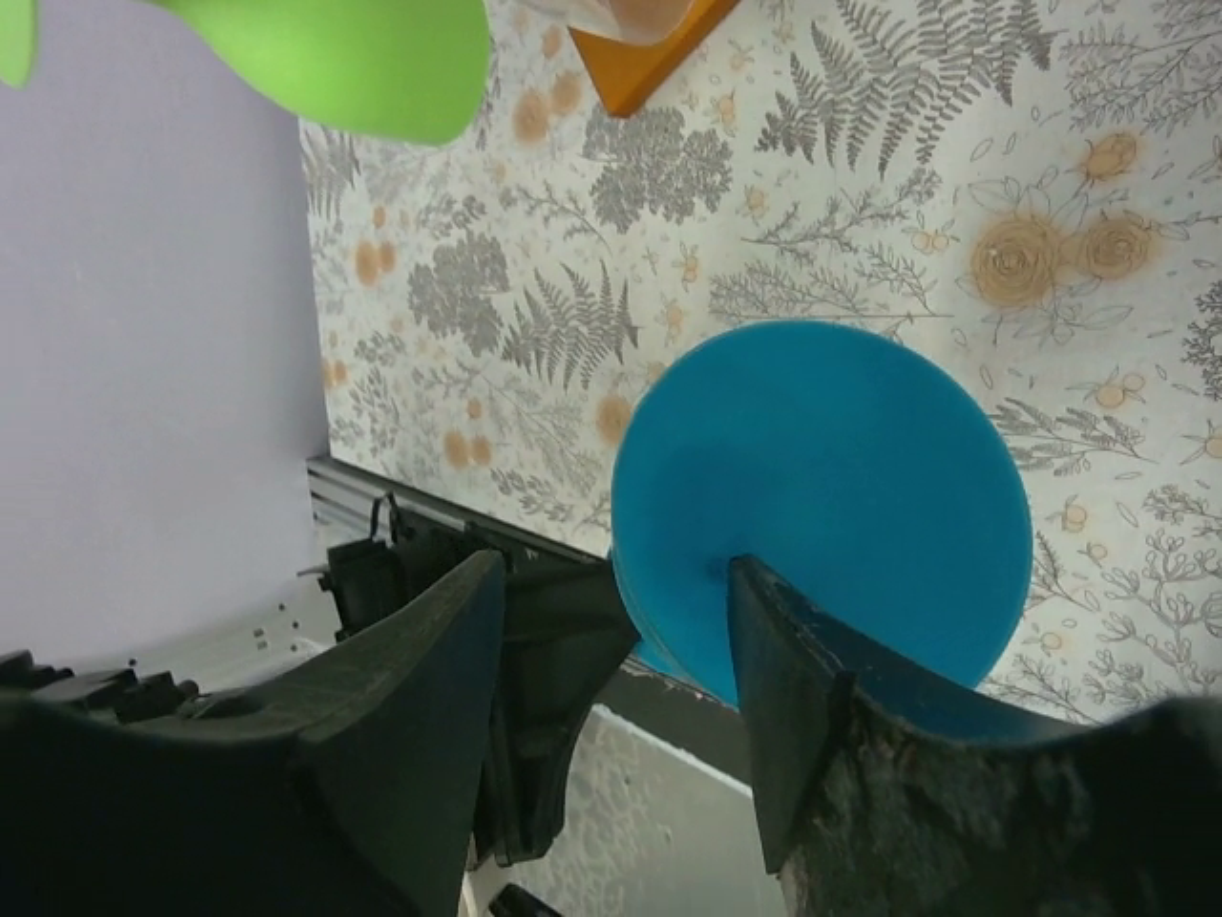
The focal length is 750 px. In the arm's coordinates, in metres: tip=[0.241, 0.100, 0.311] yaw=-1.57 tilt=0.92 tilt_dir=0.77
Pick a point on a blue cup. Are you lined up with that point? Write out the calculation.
Blue cup: pixel (812, 447)
Spot straight below the gripper: (671, 536)
Offset right in the image: about 0.021 m
Offset up in the image: about 0.019 m
Image right, in the arm's axes = (cos(yaw), sin(yaw)) = (cos(-1.57), sin(-1.57)) = (0.001, -1.000)
Image up, in the arm's axes = (-sin(yaw), cos(yaw)) = (1.000, 0.001)
Move = offset right * image right + offset up * image up = 0.021 * (0.001, -1.000) + 0.019 * (1.000, 0.001) = (0.019, -0.021) m
Goal = tip + move = (0.241, 0.100) + (0.019, -0.021) = (0.260, 0.079) m
Distance to move = sqrt(0.019^2 + (-0.021)^2) = 0.028 m
Lined up (within 0.02 m)? 0.028 >= 0.02, so no
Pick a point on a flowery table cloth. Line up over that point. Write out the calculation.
Flowery table cloth: pixel (978, 182)
Spot straight below the gripper: (671, 536)
Offset right in the image: about -0.039 m (measured parallel to the ground, though from here the point appears right of the landing spot)
Offset up in the image: about 0.097 m
Image right, in the arm's axes = (cos(yaw), sin(yaw)) = (cos(-1.57), sin(-1.57)) = (0.001, -1.000)
Image up, in the arm's axes = (-sin(yaw), cos(yaw)) = (1.000, 0.001)
Move = offset right * image right + offset up * image up = -0.039 * (0.001, -1.000) + 0.097 * (1.000, 0.001) = (0.097, 0.039) m
Goal = tip + move = (0.241, 0.100) + (0.097, 0.039) = (0.338, 0.139) m
Distance to move = sqrt(0.097^2 + 0.039^2) = 0.105 m
Lined up to begin with (within 0.02 m)? 0.105 >= 0.02, so no
